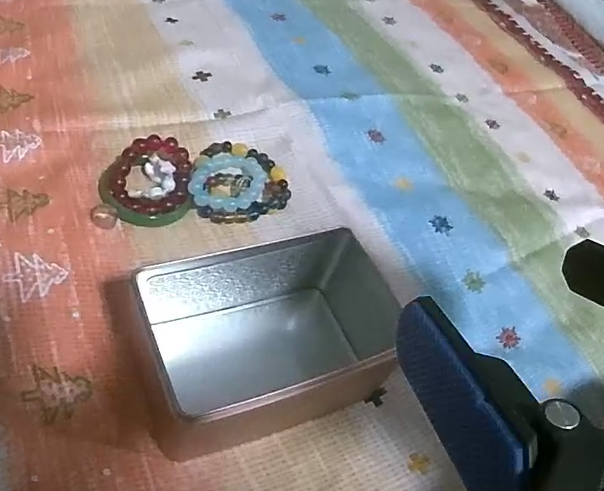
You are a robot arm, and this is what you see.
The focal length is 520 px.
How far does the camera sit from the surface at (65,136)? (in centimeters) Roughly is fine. ~40 cm
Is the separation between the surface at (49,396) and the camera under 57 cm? yep
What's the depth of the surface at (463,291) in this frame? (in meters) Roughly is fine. ~0.42 m
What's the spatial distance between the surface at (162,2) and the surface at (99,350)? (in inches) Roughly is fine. ~18 in
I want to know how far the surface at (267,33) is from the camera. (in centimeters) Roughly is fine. ~58 cm
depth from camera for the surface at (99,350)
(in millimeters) ~297 mm
